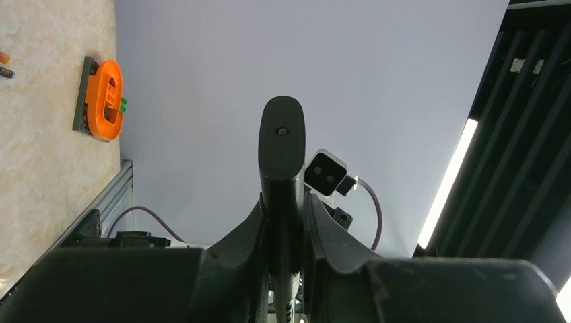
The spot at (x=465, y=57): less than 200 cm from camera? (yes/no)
yes
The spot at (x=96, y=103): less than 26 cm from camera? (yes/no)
no
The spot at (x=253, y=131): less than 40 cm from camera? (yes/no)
no
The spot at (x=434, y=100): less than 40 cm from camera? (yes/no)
no
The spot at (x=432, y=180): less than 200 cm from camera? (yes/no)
yes
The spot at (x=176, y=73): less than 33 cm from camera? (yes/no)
no
